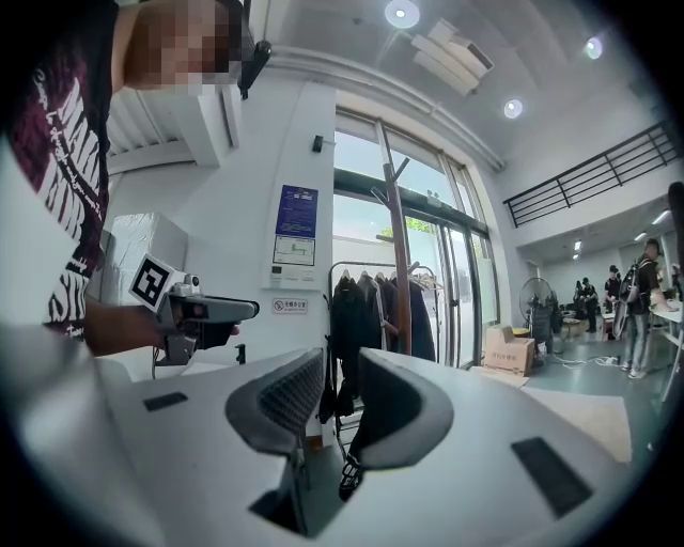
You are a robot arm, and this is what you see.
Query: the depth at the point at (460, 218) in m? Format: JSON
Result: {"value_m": 2.37}
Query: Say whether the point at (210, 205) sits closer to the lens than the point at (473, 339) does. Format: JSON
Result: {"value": true}
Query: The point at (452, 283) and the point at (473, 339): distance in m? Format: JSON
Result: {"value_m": 1.12}
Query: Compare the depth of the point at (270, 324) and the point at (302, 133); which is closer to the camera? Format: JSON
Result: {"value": "point at (270, 324)"}
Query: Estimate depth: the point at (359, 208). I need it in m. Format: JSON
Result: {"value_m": 1.83}
